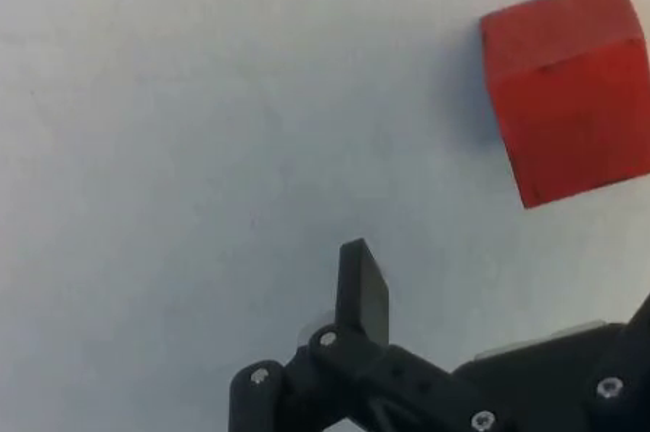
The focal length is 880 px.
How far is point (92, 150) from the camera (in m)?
0.344
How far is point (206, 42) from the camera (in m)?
0.315
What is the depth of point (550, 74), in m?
0.262
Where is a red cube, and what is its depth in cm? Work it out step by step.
Position in the image: (565, 52)
Endpoints: (496, 112), (647, 68)
Span in the image = sqrt((647 - 496)^2 + (112 - 68)^2) = 157 px
Actual span ≈ 4.6 cm
Depth = focal length * actual span / span in the image = 880 * 4.6 / 157 = 25.8 cm
